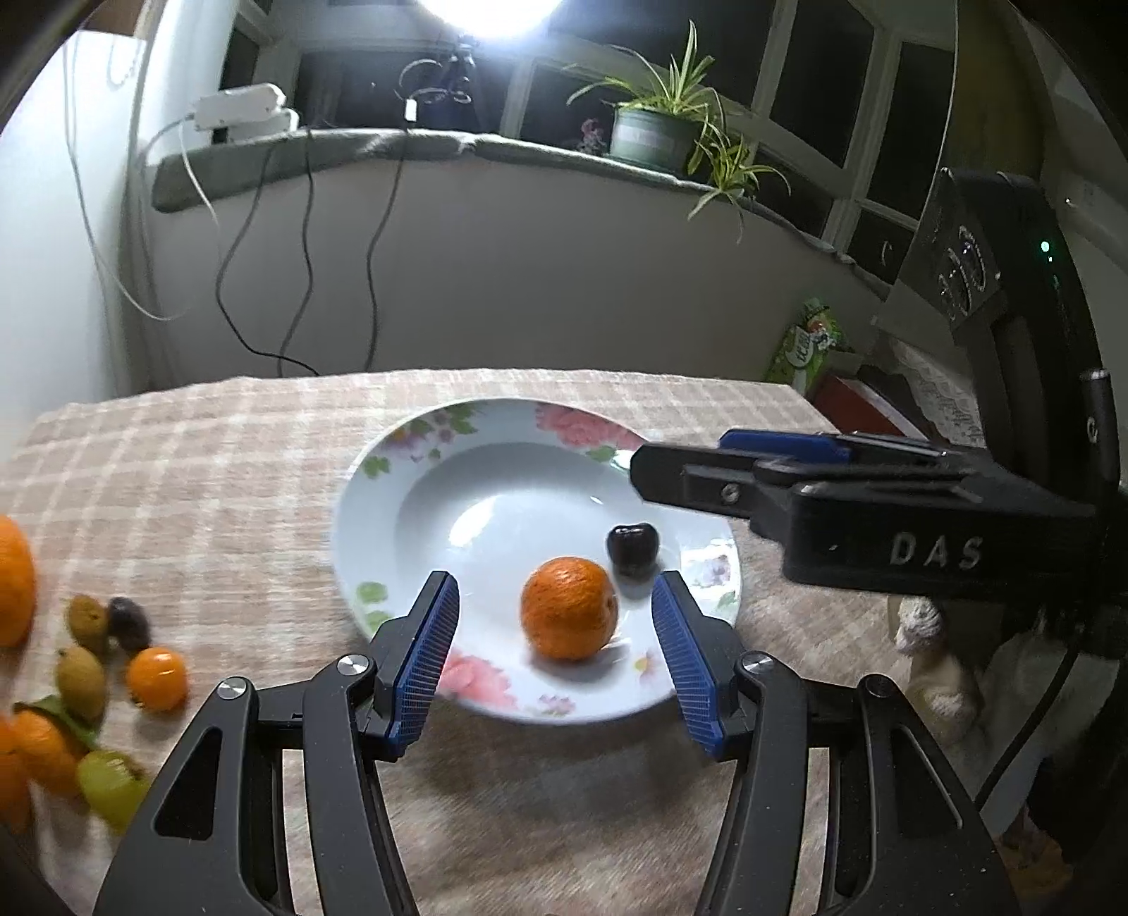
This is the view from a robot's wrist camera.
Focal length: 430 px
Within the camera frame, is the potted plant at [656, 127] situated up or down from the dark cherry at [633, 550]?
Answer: Up
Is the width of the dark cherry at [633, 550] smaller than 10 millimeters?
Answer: No
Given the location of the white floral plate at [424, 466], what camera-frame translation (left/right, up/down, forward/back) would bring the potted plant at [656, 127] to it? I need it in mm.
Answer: Left 219 millimeters, down 524 millimeters, back 298 millimeters
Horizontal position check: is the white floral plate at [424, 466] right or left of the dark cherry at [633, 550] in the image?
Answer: Left
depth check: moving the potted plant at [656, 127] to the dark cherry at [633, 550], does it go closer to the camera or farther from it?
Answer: Closer
